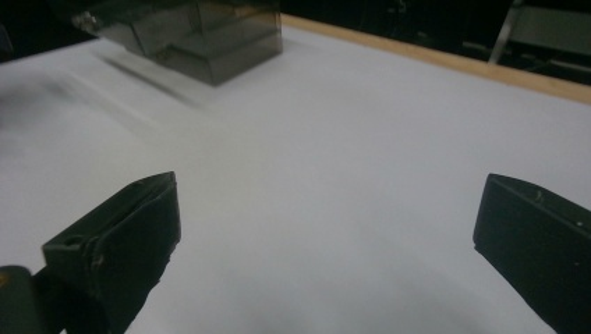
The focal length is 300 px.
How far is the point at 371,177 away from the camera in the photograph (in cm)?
25.6

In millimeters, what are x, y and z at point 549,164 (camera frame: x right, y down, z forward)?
(219, -2, 259)

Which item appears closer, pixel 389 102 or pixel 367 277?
pixel 367 277

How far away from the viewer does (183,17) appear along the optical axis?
322 millimetres

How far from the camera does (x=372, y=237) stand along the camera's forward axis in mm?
213

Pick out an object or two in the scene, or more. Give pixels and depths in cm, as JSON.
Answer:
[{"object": "white table", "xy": [335, 159], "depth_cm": 27.6}, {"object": "smoky compartment box", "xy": [202, 31], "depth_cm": 33.9}]

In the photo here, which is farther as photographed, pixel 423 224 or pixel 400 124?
pixel 400 124

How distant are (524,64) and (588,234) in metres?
1.581

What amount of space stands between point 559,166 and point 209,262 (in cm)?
29.6

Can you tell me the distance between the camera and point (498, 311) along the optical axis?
17.2 centimetres

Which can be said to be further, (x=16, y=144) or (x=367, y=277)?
(x=16, y=144)

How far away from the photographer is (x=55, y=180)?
27.1cm

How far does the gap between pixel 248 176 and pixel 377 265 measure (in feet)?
0.422

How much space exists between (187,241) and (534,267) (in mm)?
200

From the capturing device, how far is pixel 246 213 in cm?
23.3

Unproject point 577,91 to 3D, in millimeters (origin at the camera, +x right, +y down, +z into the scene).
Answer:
(356, -95, 379)

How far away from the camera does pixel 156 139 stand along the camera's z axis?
0.310 metres

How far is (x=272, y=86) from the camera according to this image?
1.265 ft
